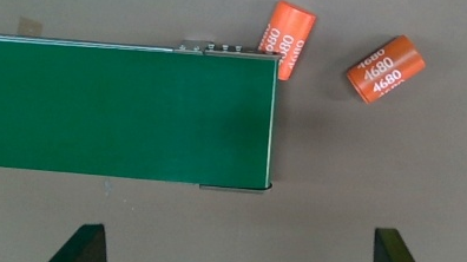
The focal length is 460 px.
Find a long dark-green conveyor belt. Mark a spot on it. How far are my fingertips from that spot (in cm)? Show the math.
Where the fingertips would meet: at (244, 238), depth ≈ 16.4 cm
Long dark-green conveyor belt: at (84, 106), depth ≈ 49.7 cm
Ahead = object depth − fingertip depth = 49.7 − 16.4 = 33.3 cm
Right of the fingertips ≈ -19.7 cm
Down from the fingertips ≈ -2.3 cm
Straight-line distance = √(ahead² + right² + down²) = √(33.3² + (-19.7)² + (-2.3)²) = 38.8 cm
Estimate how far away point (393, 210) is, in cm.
59.2
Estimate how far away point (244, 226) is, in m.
0.605
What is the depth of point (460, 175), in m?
0.577
